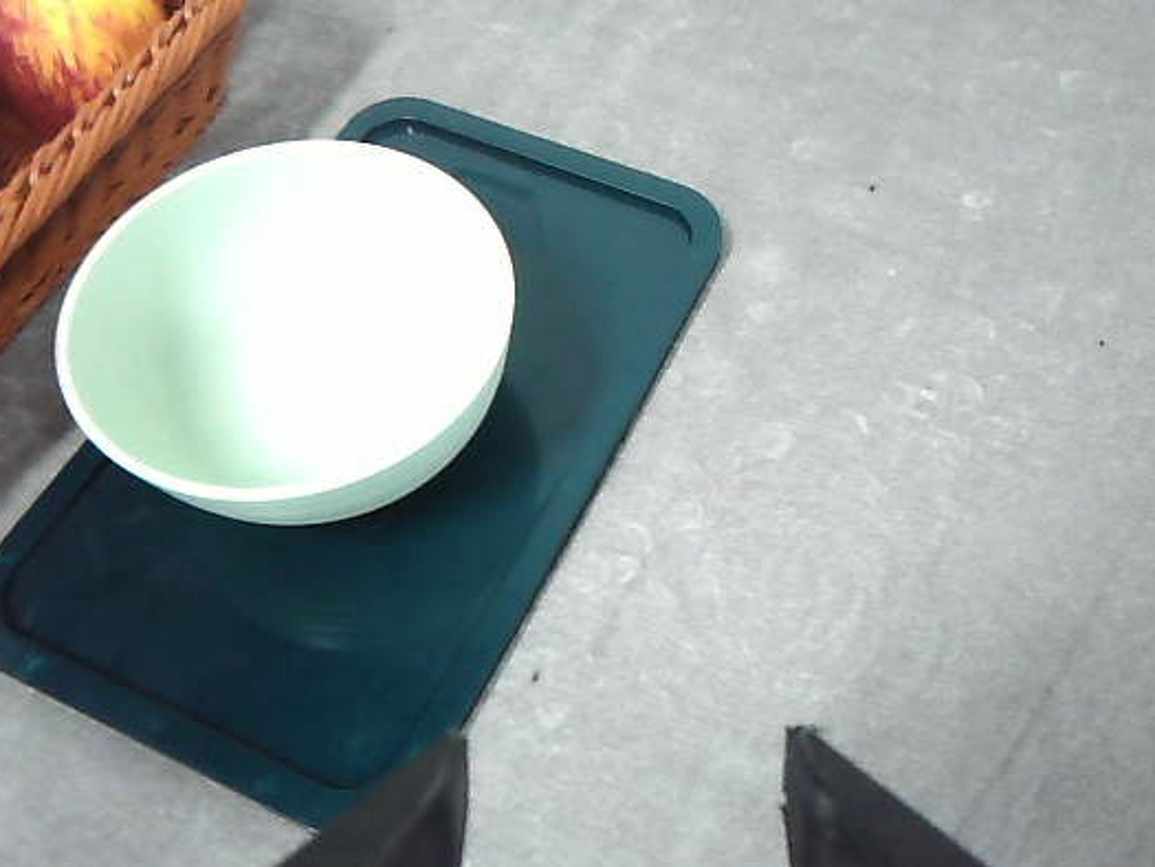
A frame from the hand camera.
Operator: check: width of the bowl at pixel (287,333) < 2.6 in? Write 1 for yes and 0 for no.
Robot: 0
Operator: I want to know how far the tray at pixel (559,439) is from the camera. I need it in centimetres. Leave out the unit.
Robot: 34.6
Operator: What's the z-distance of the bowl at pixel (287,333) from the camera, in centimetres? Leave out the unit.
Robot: 34.4
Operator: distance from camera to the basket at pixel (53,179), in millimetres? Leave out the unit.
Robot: 324
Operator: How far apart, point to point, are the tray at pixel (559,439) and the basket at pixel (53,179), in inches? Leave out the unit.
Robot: 7.2
